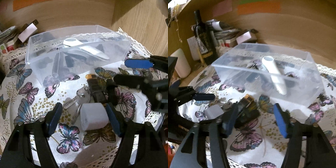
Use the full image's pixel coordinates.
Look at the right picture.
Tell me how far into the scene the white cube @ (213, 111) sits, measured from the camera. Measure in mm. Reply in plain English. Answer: The estimated depth of the white cube @ (213, 111) from the camera is 139 mm.
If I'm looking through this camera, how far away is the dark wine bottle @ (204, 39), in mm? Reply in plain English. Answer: Along the camera's viewing axis, the dark wine bottle @ (204, 39) is 250 mm out.
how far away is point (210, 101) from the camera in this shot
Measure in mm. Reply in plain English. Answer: The camera is separated from point (210, 101) by 194 mm.
